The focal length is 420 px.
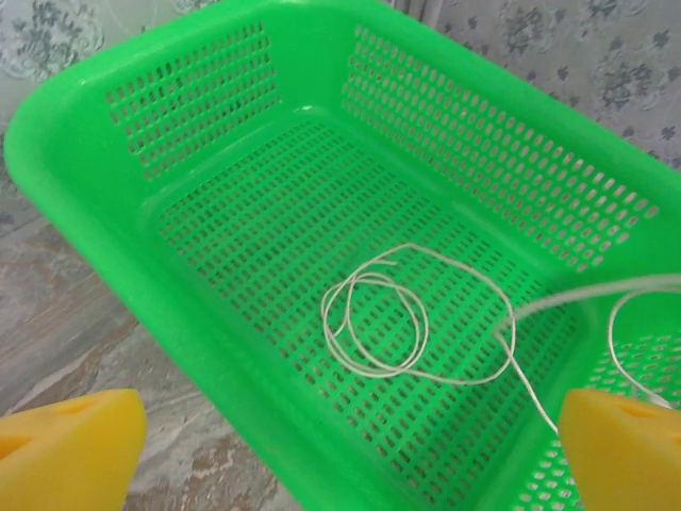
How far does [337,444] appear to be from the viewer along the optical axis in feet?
0.76

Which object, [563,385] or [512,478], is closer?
[512,478]

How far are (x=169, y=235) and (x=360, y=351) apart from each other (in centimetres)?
15.8

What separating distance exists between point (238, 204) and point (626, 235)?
0.877 feet

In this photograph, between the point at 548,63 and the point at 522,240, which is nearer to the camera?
the point at 522,240

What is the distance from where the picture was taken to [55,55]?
26.3 cm

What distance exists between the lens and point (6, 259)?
28.7 centimetres

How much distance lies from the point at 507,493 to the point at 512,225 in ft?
0.60

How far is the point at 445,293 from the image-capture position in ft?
0.96

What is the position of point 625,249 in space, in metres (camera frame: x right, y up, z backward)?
(0.181, 0.004, -0.268)

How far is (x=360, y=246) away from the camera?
307mm

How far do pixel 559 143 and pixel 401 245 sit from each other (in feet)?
0.40

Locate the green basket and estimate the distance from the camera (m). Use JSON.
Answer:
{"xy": [212, 97], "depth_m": 0.313}

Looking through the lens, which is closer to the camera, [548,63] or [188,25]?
[188,25]

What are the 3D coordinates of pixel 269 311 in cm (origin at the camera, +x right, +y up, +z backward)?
(-5.0, -3.6, -27.6)

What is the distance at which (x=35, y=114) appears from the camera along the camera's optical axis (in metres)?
0.23

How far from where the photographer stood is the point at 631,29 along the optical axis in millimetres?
369

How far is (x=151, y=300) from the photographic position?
0.17 meters
